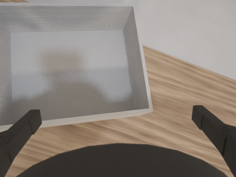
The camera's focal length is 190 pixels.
<question>Between point x=174, y=106 and the bin at x=64, y=63, what's the distance?
(A) 0.026 m
(B) 0.048 m
(C) 0.088 m
(D) 0.160 m</question>
<answer>(D)</answer>
<question>Depth estimate for point x=194, y=15, please.
(A) 0.315 m
(B) 0.523 m
(C) 0.114 m
(D) 0.190 m</question>
<answer>(A)</answer>
<question>How far is point x=86, y=27 away from point x=194, y=15?
(A) 0.270 m
(B) 0.180 m
(C) 0.406 m
(D) 0.610 m</question>
<answer>(B)</answer>
<question>Depth reading at the bin at x=64, y=63?
(A) 0.441 m
(B) 1.328 m
(C) 0.765 m
(D) 0.254 m</question>
<answer>(D)</answer>
